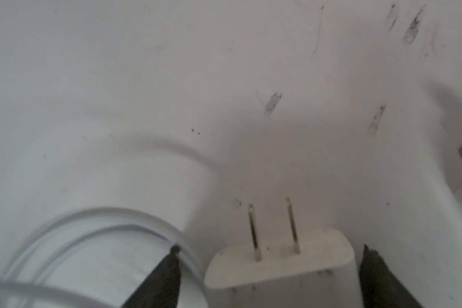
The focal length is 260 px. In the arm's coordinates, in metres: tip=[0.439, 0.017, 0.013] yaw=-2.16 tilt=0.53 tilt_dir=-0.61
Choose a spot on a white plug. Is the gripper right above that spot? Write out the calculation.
White plug: at (280, 275)
Going straight down, the gripper lands at: (265, 266)
Error right in the image ≈ 0.004 m
Error up in the image ≈ 0.008 m (measured parallel to the ground, though from here the point appears below the landing spot)
Image right, in the arm's axes = (cos(yaw), sin(yaw)) = (cos(-2.16), sin(-2.16)) = (-0.556, -0.831)
Image up, in the arm's axes = (-sin(yaw), cos(yaw)) = (0.831, -0.556)
Move = error right × image right + error up × image up = 0.004 × (-0.556, -0.831) + 0.008 × (0.831, -0.556) = (0.004, -0.008) m
Target = tip + move = (0.439, 0.017) + (0.004, -0.008) = (0.443, 0.009) m
Length of the move = √(0.004² + (-0.008)²) = 0.009 m
Lined up (within 0.02 m)? 0.009 < 0.02, so yes
